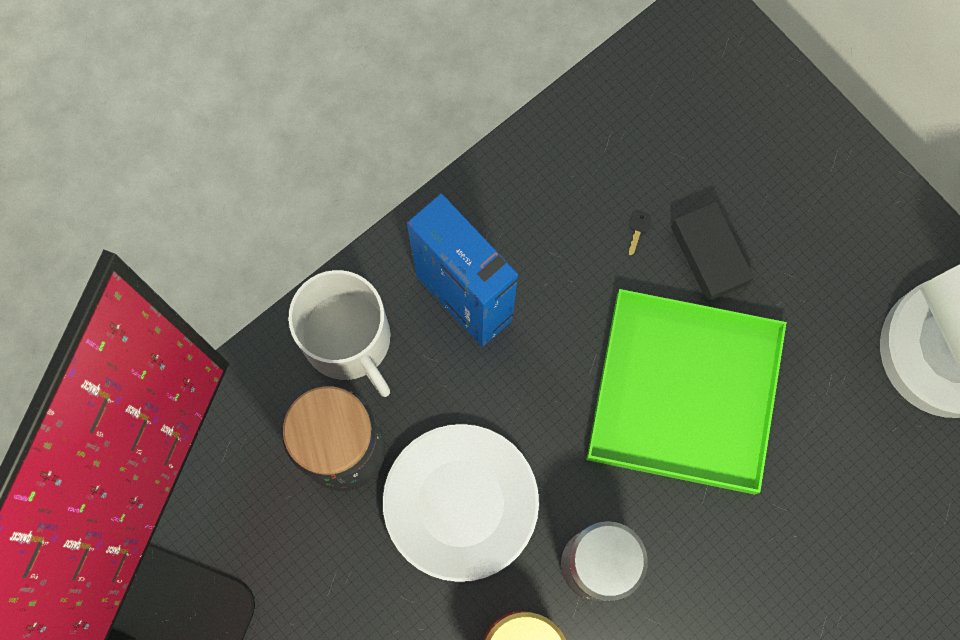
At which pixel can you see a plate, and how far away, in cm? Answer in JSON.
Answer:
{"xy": [460, 502], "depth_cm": 118.1}

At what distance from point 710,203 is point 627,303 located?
135 millimetres

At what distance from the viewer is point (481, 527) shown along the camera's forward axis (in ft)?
3.859

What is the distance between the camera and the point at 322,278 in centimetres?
115.1

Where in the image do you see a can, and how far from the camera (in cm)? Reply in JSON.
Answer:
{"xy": [604, 562], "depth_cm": 105.4}

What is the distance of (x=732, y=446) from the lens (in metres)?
1.195

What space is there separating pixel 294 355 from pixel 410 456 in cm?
15.4

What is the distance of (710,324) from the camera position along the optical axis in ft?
4.007

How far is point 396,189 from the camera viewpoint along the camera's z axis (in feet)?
7.225

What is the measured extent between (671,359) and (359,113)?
3.838ft

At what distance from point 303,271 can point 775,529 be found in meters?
1.183

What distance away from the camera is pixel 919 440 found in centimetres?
120.0

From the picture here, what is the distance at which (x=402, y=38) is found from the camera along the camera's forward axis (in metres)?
2.265

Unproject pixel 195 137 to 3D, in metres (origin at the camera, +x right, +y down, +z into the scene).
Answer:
(-0.507, -0.325, 2.222)

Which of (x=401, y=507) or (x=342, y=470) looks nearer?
(x=342, y=470)

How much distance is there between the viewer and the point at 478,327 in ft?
3.769

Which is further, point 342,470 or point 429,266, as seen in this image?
point 429,266

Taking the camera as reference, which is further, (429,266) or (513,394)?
(513,394)

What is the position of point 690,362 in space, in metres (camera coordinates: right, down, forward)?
(0.205, 0.041, 1.213)
